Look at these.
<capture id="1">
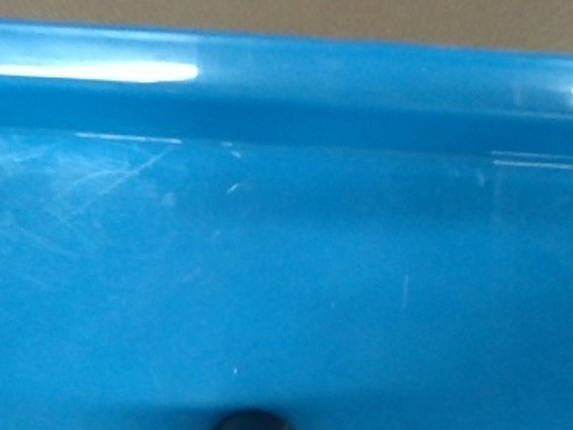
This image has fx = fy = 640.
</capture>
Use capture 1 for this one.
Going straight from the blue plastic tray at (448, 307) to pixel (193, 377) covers 77 millimetres.
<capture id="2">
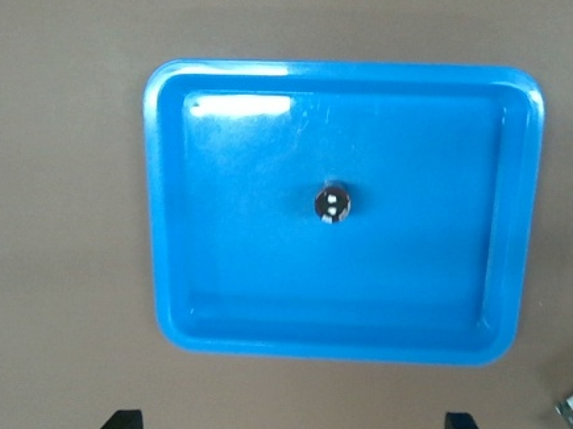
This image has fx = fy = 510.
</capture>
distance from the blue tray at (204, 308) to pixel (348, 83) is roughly 253 millimetres
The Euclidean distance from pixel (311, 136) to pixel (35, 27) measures 257 millimetres.
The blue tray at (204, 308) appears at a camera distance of 505 millimetres.
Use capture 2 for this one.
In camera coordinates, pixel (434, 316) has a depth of 480 millimetres.
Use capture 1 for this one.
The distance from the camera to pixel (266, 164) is 175 millimetres.
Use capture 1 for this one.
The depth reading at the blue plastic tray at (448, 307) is 181 millimetres.
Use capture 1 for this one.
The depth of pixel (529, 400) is 184 millimetres.
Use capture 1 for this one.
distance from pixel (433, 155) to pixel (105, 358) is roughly 109 millimetres
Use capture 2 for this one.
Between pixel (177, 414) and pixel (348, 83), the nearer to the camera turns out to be pixel (348, 83).
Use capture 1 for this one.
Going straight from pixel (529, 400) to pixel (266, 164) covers 104 millimetres.
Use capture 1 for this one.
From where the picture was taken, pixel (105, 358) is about 182 millimetres away.
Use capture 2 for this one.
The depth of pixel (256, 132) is 465 millimetres.
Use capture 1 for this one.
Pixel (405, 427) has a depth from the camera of 185 millimetres.
